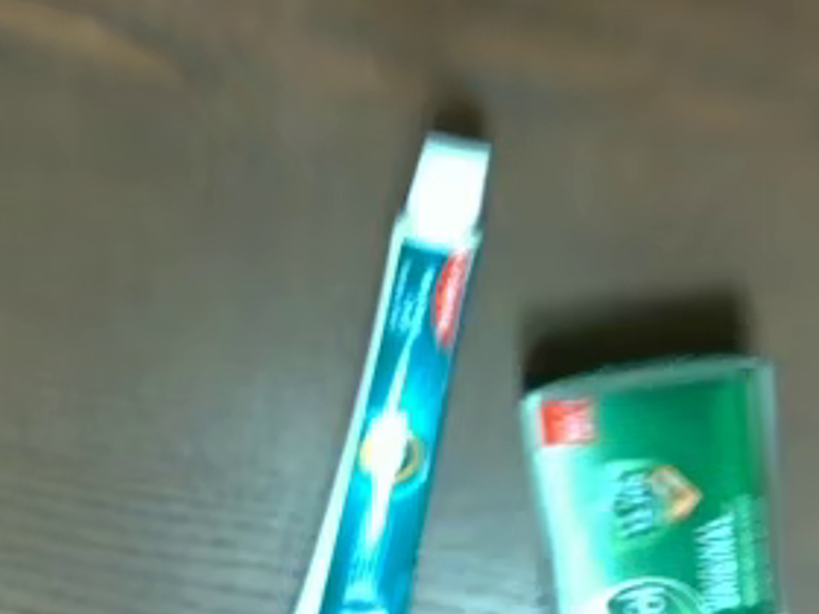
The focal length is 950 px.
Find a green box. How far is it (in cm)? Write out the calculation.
Pixel: (647, 434)
Edge pixels: (550, 547), (769, 533)
Size in pixels = √((769 - 550)² + (547 - 533)²) = 219 px
Real size ≈ 5.0 cm
Depth = focal length · real size / size in pixels = 950 · 5.0 / 219 = 21.7 cm
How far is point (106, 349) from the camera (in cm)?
25.4
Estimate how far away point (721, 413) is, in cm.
21.7
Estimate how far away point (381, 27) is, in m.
0.232
